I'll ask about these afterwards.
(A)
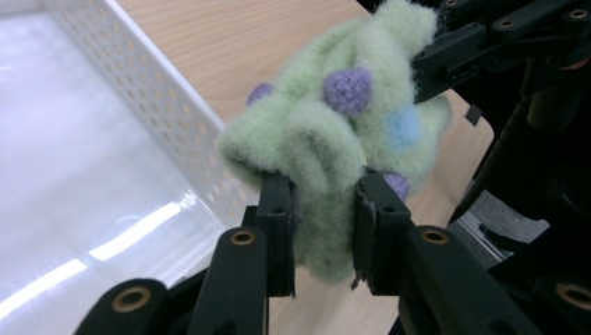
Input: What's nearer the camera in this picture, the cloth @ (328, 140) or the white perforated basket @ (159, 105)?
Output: The cloth.
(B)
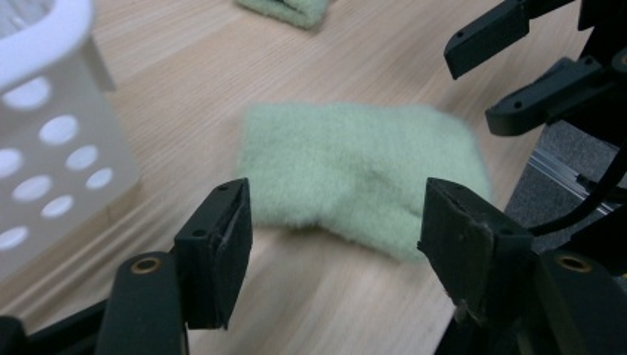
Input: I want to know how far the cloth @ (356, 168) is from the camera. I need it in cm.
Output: Approx. 12.5 cm.
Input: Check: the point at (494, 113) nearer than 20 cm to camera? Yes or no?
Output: Yes.
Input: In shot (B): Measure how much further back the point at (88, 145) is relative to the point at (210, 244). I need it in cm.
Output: Approx. 3.3 cm.
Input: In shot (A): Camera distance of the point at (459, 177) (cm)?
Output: Approx. 36.7 cm.
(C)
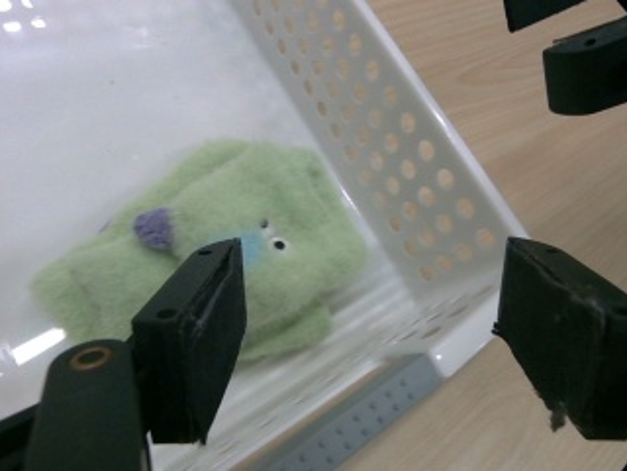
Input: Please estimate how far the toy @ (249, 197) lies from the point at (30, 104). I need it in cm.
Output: Approx. 12.8 cm.
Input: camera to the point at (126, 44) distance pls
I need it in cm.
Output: Approx. 24.1 cm.
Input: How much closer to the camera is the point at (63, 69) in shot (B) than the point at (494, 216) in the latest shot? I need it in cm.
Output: 9.0 cm.
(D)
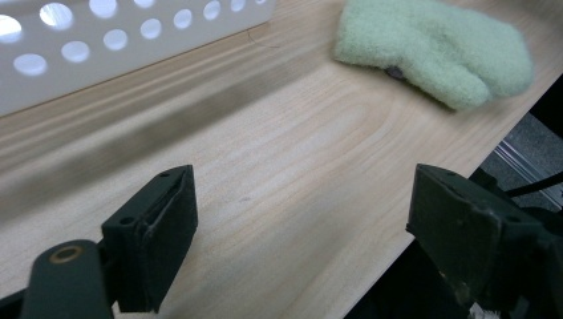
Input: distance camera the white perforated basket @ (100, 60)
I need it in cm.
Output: Approx. 11.7 cm.
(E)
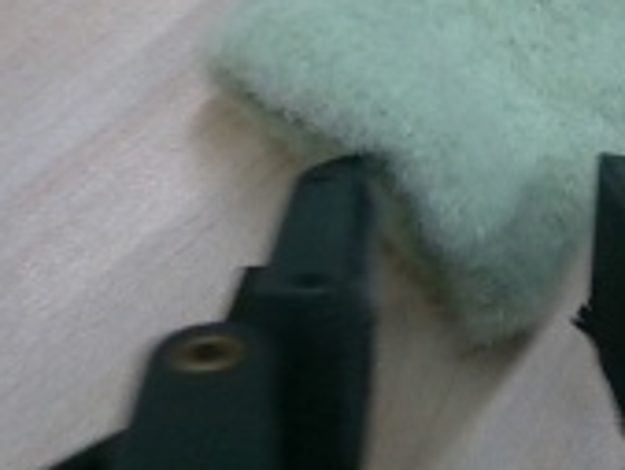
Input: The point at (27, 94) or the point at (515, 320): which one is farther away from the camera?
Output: The point at (27, 94).
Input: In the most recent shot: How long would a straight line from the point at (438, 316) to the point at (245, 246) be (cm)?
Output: Approx. 2.9 cm.
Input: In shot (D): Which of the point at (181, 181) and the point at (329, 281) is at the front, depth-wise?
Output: The point at (181, 181).
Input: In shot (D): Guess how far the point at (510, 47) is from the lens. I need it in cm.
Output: Approx. 17.0 cm.
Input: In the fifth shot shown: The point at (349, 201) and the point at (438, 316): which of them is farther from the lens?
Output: The point at (438, 316).
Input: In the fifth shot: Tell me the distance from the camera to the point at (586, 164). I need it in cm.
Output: Approx. 9.2 cm.
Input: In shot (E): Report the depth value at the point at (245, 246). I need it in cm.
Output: Approx. 11.4 cm.
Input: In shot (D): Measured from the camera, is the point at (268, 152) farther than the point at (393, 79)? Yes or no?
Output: No.
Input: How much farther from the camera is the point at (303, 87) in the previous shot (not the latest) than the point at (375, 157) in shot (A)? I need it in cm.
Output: 4.0 cm.
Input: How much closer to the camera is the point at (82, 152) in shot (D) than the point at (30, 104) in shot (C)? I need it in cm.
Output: 10.0 cm.
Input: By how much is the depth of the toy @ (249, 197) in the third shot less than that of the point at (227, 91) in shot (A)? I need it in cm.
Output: 12.7 cm.
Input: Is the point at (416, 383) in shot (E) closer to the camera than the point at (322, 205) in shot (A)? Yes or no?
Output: No.
